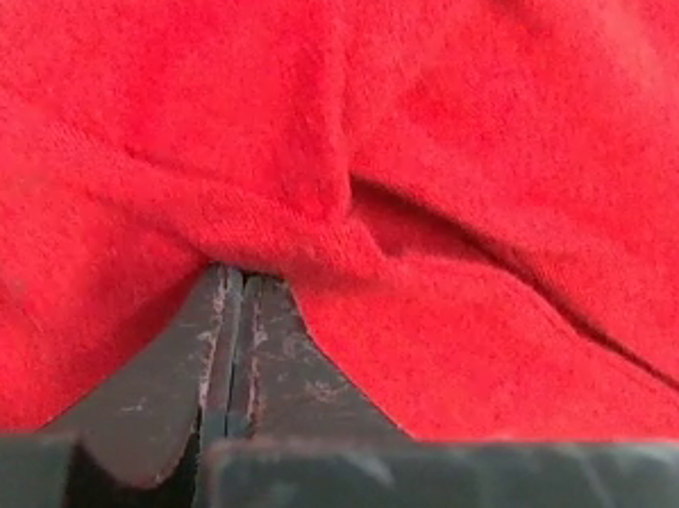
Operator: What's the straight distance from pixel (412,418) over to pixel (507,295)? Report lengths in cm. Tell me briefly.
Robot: The vector from pixel (412,418) to pixel (507,295) has a length of 2.7 centimeters.
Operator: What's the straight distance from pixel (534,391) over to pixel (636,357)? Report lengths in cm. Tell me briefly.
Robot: The vector from pixel (534,391) to pixel (636,357) has a length of 2.1 centimeters.
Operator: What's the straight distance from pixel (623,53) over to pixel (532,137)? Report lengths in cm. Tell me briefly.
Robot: The vector from pixel (623,53) to pixel (532,137) has a length of 2.1 centimeters.
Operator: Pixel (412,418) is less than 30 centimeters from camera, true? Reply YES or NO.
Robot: YES.
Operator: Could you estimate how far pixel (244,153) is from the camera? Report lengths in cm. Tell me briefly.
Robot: From the viewpoint of this photo, pixel (244,153) is 14.0 centimeters away.
